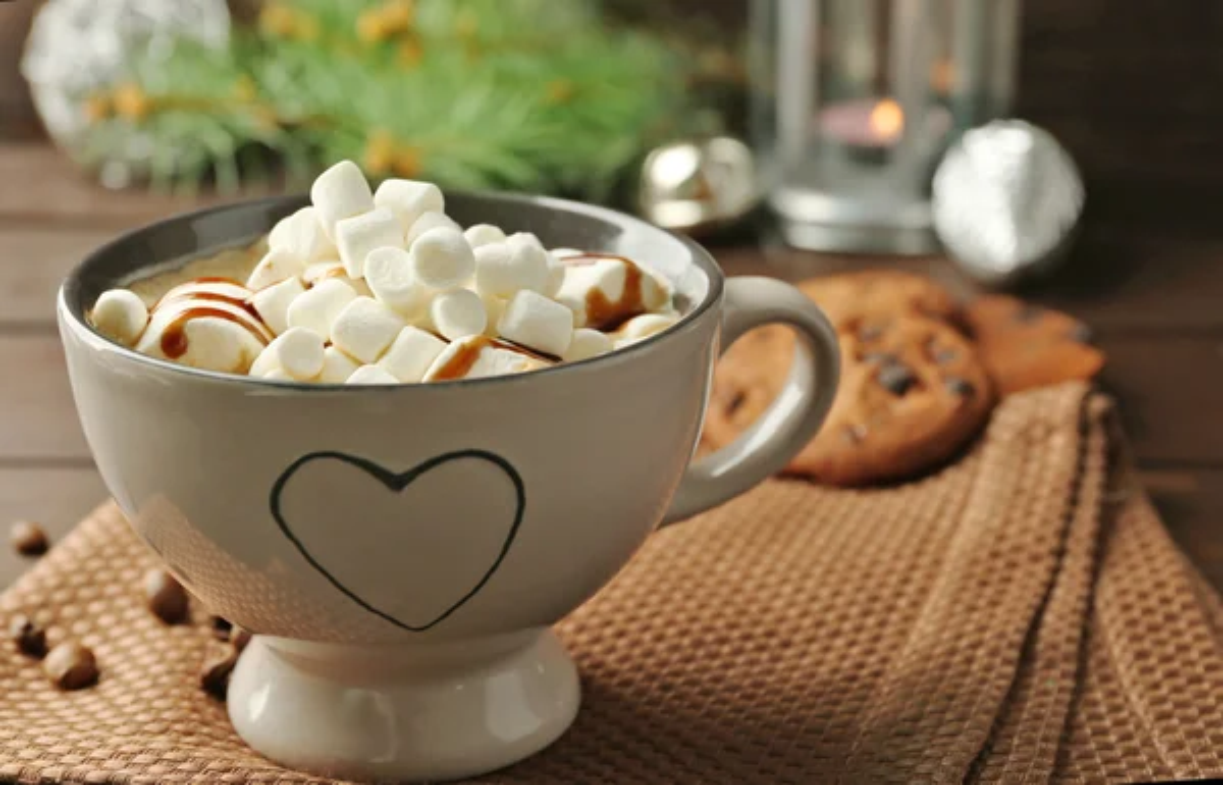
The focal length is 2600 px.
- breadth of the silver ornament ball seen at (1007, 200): 50 mm
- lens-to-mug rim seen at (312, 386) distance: 436 mm
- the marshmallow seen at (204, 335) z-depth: 454 mm
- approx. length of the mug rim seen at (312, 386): 120 mm
